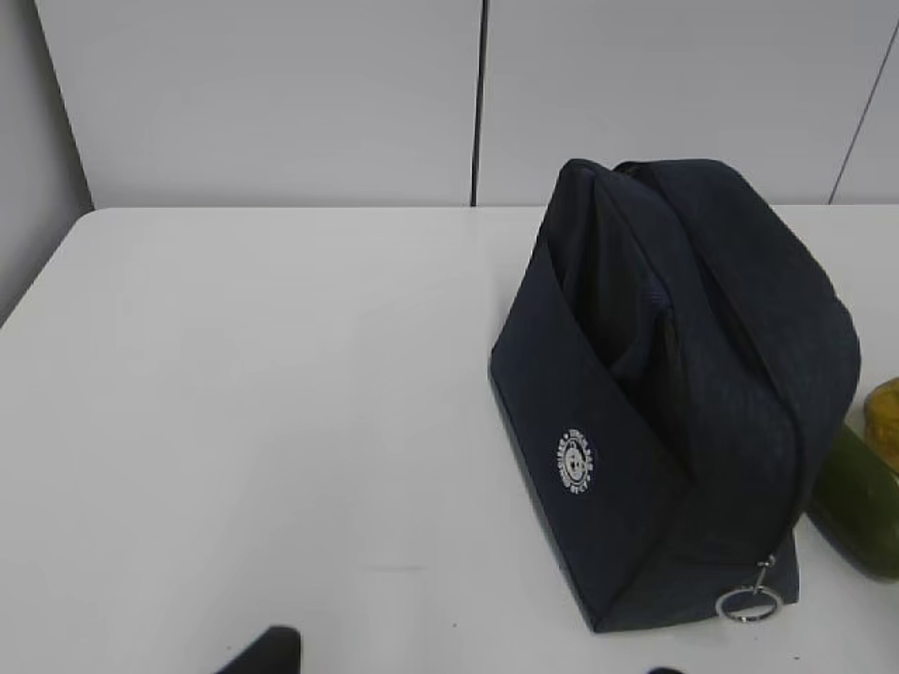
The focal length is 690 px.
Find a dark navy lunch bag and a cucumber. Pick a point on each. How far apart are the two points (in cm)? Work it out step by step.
Dark navy lunch bag: at (674, 407), depth ≈ 31.0 cm
Cucumber: at (858, 500), depth ≈ 40.0 cm
Offset in the image plane ≈ 14.8 cm
Depth offset = 40.0 − 31.0 = 9.0 cm
Total distance = √(offset in the image plane² + depth offset²) = √(14.8² + 9.0²) = 17.3 cm
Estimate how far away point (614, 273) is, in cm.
35.7
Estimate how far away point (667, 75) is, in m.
0.61
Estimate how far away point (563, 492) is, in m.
0.39
